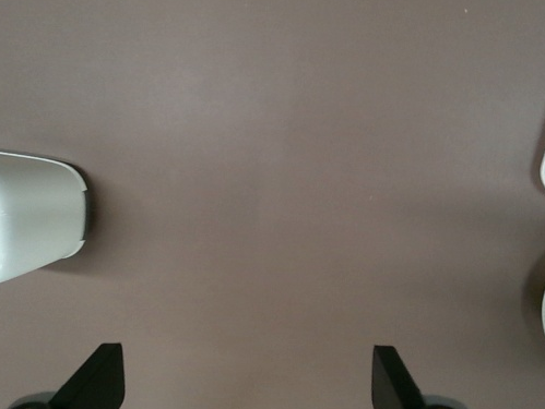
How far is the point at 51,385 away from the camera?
639 mm

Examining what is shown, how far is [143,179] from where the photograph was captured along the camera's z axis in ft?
1.882

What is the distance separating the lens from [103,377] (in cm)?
13.2

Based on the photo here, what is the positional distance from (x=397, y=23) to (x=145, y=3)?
314 mm

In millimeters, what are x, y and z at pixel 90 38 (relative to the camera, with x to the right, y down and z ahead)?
(-240, -218, 557)

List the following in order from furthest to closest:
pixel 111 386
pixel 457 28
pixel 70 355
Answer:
pixel 70 355
pixel 457 28
pixel 111 386

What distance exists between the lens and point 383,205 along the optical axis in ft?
1.753

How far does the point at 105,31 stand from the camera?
1.813ft

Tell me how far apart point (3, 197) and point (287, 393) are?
0.433 meters

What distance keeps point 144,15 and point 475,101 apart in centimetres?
42.5

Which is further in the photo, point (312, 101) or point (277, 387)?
point (277, 387)

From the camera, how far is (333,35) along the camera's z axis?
0.515 metres

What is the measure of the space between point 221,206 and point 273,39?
22.2cm

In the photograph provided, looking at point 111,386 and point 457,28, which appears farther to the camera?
point 457,28

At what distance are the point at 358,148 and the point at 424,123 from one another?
0.274ft

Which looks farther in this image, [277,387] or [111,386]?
[277,387]

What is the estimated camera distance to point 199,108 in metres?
0.550

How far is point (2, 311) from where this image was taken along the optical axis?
0.633 m

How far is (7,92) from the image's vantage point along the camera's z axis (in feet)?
1.914

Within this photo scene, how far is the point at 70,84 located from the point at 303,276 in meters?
0.405

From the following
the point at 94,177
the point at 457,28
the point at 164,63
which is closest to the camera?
the point at 457,28

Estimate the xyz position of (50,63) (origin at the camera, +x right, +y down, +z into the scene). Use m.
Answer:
(-0.298, -0.190, 0.569)

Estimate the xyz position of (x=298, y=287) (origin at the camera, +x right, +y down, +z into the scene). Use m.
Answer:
(0.035, 0.111, 0.564)
